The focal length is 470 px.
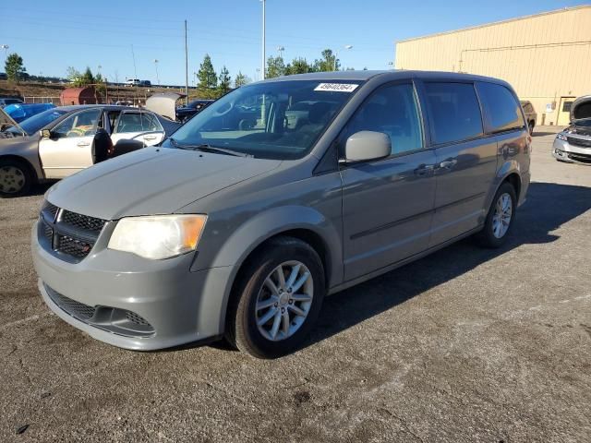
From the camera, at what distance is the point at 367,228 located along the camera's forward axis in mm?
3355

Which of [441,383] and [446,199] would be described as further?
[446,199]

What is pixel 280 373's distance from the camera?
2807 millimetres

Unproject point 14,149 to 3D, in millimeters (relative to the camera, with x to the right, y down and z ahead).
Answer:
(-4661, -1202, 7734)

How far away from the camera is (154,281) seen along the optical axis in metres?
2.40

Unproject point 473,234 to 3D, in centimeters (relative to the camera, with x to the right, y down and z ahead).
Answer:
(198, 15, 520)

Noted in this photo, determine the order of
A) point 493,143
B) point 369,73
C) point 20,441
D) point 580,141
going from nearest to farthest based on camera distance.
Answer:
point 20,441 → point 369,73 → point 493,143 → point 580,141

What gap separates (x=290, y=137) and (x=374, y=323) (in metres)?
1.49

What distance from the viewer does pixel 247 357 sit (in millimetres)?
2967

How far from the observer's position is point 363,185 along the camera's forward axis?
3262mm

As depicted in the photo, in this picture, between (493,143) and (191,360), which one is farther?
(493,143)

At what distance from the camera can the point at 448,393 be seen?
2633 millimetres

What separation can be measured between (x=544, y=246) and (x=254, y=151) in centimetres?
393

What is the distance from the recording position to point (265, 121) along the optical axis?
142 inches

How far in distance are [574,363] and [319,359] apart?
1622 millimetres

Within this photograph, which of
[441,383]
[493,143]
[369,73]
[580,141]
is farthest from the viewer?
[580,141]

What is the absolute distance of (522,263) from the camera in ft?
15.8

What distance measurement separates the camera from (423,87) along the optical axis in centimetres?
395

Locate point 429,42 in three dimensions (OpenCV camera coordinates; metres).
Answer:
(12.67, -16.85, 44.00)

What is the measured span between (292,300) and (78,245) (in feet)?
4.29

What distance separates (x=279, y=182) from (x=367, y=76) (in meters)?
1.37

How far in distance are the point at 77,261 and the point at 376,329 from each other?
2.03m

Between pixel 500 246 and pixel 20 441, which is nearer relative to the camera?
pixel 20 441
